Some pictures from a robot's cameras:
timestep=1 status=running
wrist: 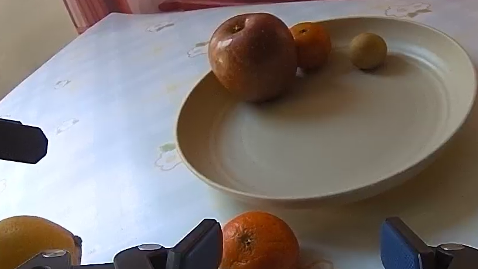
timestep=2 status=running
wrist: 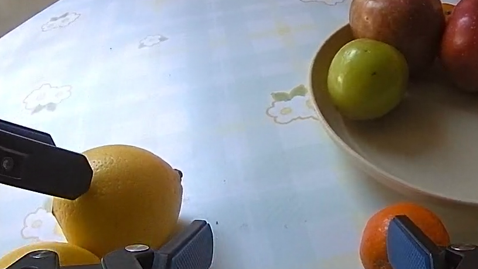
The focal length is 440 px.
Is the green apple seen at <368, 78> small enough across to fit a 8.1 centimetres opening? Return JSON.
{"estimate": true}

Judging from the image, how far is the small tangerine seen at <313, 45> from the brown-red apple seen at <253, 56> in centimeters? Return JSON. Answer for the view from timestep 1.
{"estimate_cm": 6.0}

